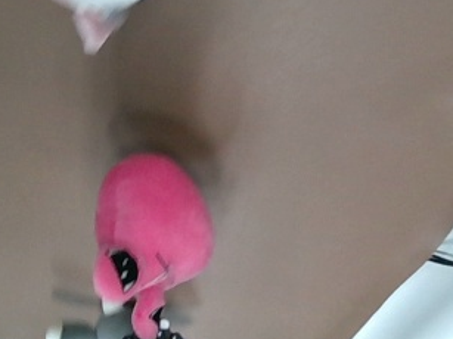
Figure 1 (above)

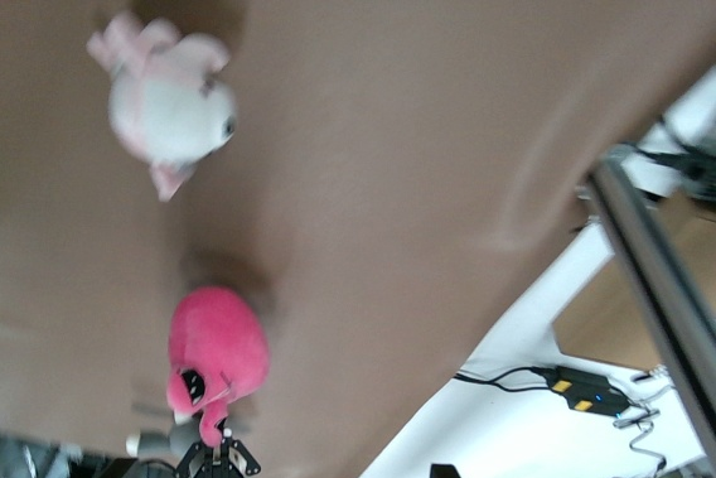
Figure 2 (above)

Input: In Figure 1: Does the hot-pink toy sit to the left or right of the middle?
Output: Left.
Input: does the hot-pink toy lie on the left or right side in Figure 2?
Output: Left.
